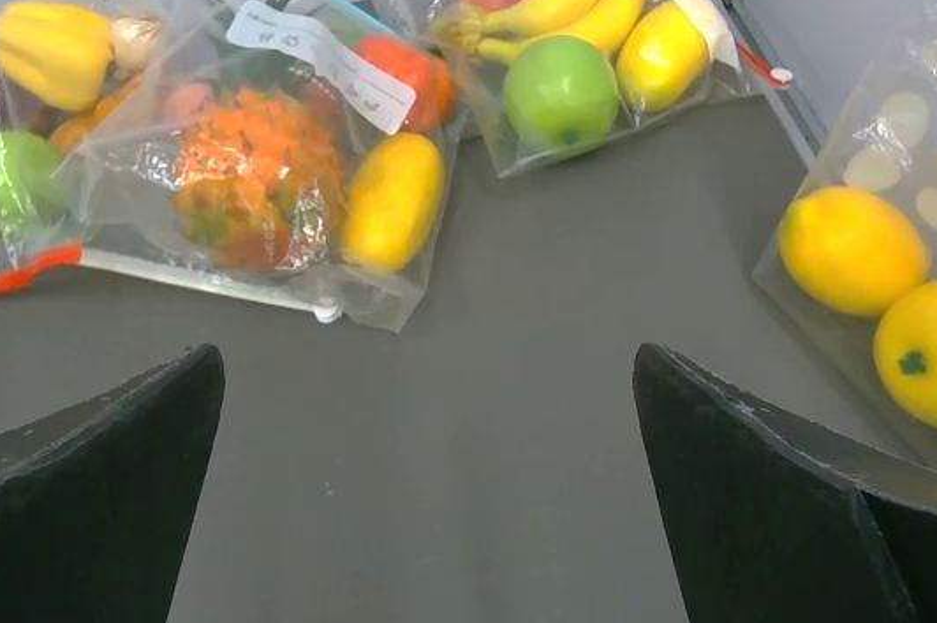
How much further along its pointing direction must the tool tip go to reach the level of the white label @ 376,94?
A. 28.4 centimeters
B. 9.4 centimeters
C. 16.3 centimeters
A
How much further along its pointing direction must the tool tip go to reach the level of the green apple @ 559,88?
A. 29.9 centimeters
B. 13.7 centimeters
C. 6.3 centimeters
A
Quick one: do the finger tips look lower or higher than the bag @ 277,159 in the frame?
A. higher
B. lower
B
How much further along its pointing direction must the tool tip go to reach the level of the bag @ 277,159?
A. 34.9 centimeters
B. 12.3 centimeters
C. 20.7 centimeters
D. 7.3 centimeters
C
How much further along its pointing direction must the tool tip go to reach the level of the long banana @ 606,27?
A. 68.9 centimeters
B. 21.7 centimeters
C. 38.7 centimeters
C
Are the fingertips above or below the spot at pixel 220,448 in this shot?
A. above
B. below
A
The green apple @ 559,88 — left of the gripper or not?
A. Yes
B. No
B
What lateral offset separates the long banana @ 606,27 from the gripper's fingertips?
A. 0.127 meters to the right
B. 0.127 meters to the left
A
